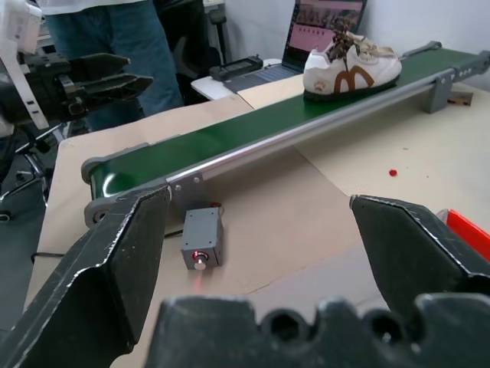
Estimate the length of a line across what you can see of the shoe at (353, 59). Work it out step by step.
True size ≈ 13.6 cm
Endpoints: (304, 68), (394, 52)
Size in pixels = √((394 − 304)² + (68 − 52)²) = 91 px
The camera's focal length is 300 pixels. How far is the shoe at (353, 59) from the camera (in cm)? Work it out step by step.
Distance = focal length × true size ÷ size in pixels = 300 × 13.6 ÷ 91 = 44.8 cm
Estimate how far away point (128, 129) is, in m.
0.620
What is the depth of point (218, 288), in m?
0.303
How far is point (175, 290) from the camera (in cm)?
30.6
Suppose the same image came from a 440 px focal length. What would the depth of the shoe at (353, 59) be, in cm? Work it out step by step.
Distance = focal length × true size ÷ size in pixels = 440 × 13.6 ÷ 91 = 65.8 cm
